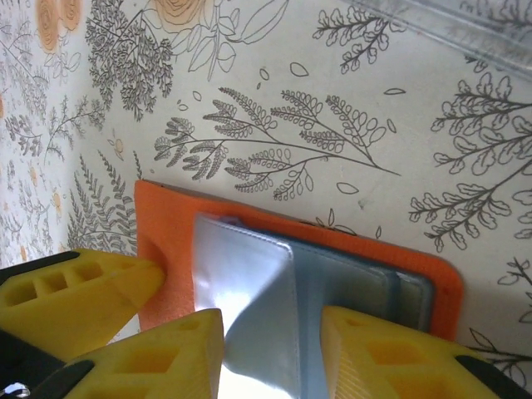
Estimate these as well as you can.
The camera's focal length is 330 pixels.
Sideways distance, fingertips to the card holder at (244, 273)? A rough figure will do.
Left by 1 cm

